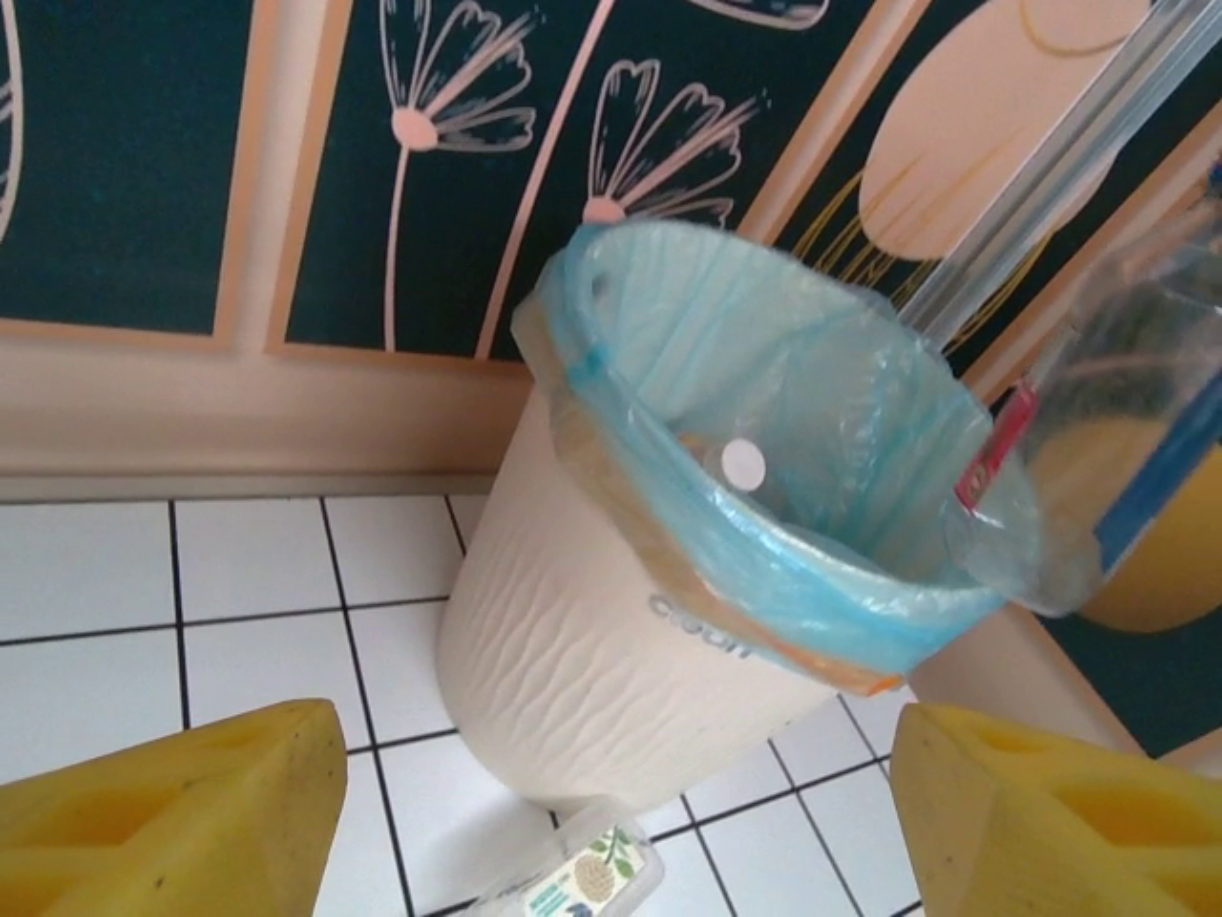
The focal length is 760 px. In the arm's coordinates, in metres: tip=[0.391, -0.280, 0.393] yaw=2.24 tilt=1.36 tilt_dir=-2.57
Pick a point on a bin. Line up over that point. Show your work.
Bin: at (575, 633)
Going straight down, the gripper lands: below the picture
Gap right in the picture ≈ 0.076 m
Gap up in the picture ≈ 0.180 m
Picture right, in the arm's axes = (cos(yaw), sin(yaw)) = (cos(2.24), sin(2.24)) = (-0.620, 0.784)
Picture up, in the arm's axes = (-sin(yaw), cos(yaw)) = (-0.784, -0.620)
Move = gap right × picture right + gap up × picture up = 0.076 × (-0.620, 0.784) + 0.180 × (-0.784, -0.620) = (-0.188, -0.052) m
Goal = tip + move = (0.391, -0.280) + (-0.188, -0.052) = (0.203, -0.332) m
Distance to move = √((-0.188)² + (-0.052)²) = 0.195 m
Lined up already (within 0.02 m)? 0.195 ≥ 0.02, so no
